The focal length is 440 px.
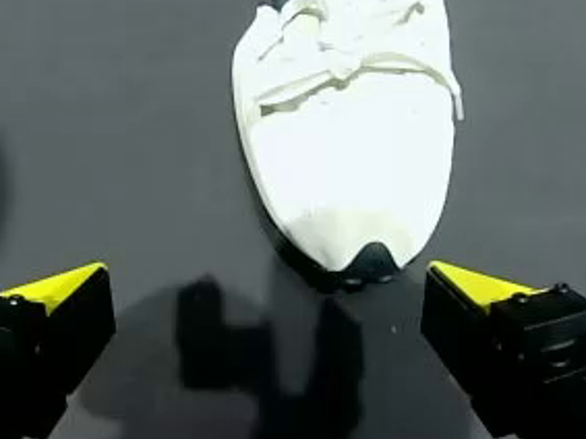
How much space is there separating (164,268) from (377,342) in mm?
115

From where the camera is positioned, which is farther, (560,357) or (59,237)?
(59,237)

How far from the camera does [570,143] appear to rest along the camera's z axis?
247 millimetres

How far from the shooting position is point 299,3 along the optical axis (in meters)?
0.175

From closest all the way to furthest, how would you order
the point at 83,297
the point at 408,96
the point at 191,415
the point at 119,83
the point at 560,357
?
the point at 560,357
the point at 83,297
the point at 408,96
the point at 191,415
the point at 119,83

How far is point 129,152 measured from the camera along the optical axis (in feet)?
0.750

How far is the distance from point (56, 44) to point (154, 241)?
147mm

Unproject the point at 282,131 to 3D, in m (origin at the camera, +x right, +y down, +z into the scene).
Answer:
(-0.004, -0.036, 0.178)

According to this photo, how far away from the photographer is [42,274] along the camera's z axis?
212mm

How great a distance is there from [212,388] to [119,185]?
0.387ft

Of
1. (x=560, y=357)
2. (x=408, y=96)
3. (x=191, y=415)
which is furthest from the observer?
(x=191, y=415)

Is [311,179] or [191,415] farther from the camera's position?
[191,415]

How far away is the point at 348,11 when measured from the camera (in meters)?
0.169

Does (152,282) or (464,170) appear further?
(464,170)

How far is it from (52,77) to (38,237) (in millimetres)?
101

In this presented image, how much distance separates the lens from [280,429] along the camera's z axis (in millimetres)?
206

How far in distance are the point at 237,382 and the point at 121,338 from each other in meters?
0.062

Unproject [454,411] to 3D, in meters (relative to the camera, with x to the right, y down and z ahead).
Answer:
(0.086, 0.109, 0.213)

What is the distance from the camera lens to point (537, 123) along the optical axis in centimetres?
24.9

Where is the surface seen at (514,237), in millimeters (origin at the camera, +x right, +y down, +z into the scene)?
(128, 16, 233)

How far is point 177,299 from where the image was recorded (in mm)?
216

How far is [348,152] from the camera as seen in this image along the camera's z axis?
0.168 meters

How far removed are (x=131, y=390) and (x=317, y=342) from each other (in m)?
0.098
